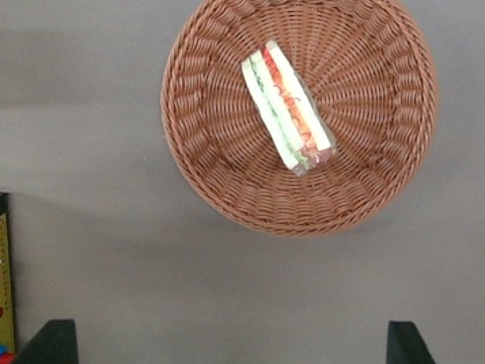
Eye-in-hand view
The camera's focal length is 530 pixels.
Suppose a gap were cut just big enough for the sandwich to drop through. Could the round reddish-brown wicker basket at column 351, row 41 be dropped through it? no
Which would be more likely to stick out past the edges of a small coaster if placed on it, the round reddish-brown wicker basket at column 351, row 41 or the sandwich? the round reddish-brown wicker basket
